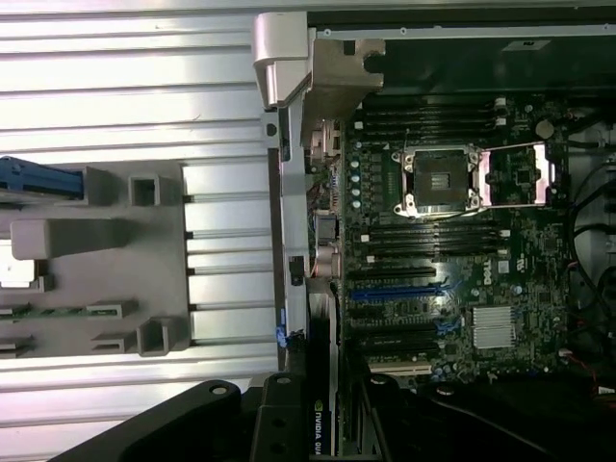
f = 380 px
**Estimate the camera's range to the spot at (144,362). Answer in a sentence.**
Its depth is about 41.9 centimetres.

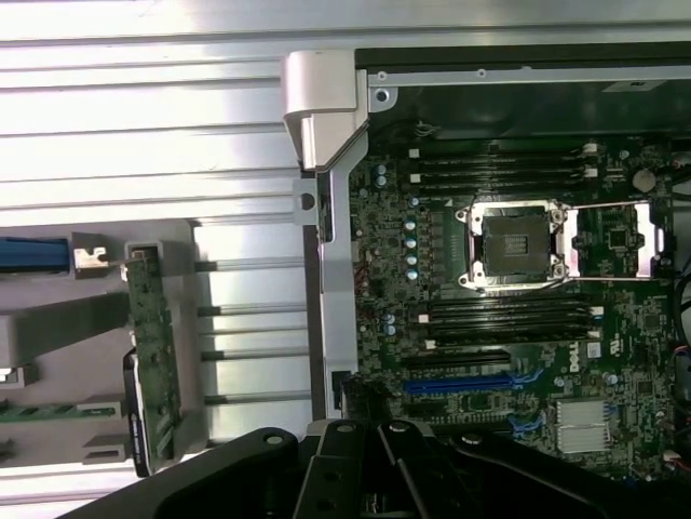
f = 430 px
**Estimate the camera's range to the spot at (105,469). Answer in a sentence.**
Its depth is about 37.7 centimetres.

